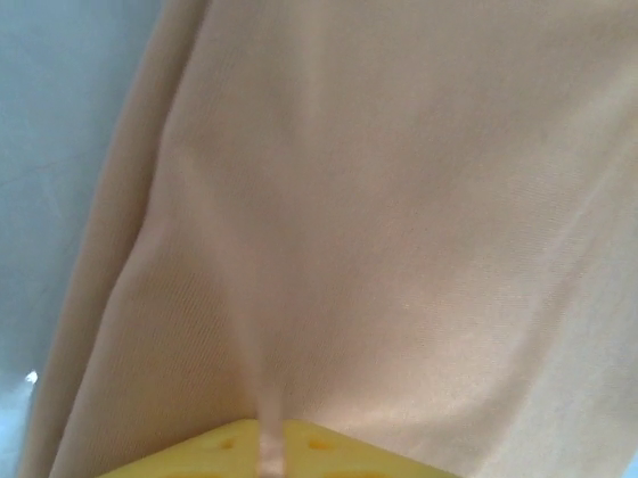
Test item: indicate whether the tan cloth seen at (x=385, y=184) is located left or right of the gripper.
right
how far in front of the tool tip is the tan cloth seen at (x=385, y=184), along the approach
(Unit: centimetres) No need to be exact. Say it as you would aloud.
two centimetres
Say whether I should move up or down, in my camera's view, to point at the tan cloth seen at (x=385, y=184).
up
